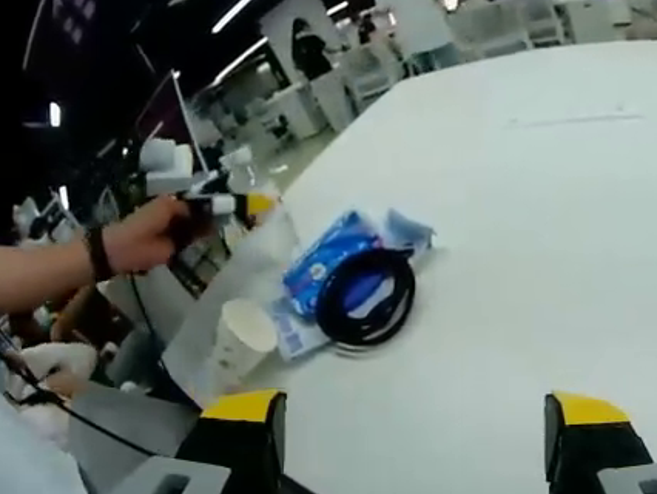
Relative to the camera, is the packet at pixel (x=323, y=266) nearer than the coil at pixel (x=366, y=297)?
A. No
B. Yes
A.
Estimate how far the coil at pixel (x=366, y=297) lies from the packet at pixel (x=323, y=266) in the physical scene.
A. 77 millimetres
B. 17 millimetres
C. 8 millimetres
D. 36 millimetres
A.
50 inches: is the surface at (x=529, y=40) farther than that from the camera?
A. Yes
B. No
A.
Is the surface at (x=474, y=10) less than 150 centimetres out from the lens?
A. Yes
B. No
B.
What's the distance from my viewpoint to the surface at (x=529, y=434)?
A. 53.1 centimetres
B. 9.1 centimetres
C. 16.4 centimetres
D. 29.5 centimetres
C.
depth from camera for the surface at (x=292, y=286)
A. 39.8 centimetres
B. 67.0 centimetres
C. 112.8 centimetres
A.
